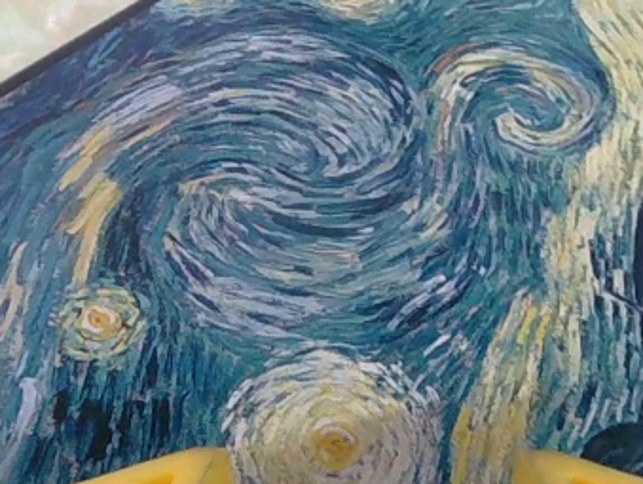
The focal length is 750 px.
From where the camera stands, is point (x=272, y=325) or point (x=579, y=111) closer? point (x=272, y=325)
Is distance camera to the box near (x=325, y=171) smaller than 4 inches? no
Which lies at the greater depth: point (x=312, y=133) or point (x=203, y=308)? point (x=312, y=133)
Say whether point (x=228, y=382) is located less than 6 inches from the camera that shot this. yes
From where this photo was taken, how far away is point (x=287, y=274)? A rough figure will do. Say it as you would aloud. five inches
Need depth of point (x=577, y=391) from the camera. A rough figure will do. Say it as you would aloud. four inches
